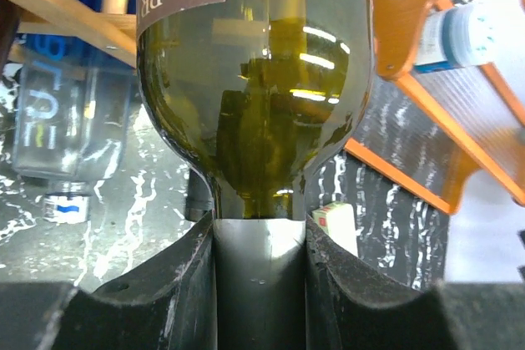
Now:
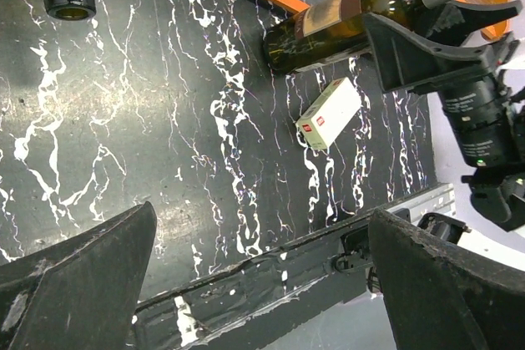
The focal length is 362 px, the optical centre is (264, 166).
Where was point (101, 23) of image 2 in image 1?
hidden
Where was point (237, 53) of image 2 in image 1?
hidden
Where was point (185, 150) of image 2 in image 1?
hidden
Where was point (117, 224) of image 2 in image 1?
on the gripper
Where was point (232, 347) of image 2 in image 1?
out of view
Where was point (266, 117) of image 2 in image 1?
hidden
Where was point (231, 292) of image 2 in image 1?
out of view
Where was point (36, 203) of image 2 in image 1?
hidden
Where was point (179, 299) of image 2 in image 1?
out of view
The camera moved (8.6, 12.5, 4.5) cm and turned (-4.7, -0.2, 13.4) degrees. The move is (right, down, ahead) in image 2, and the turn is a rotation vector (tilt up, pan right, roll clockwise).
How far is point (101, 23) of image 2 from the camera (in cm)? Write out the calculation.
Match in image 1: hidden, so can't triangulate
Depth ≈ 37.7 cm
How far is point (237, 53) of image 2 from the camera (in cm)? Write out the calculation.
Match in image 1: hidden, so can't triangulate
Depth ≈ 48.1 cm
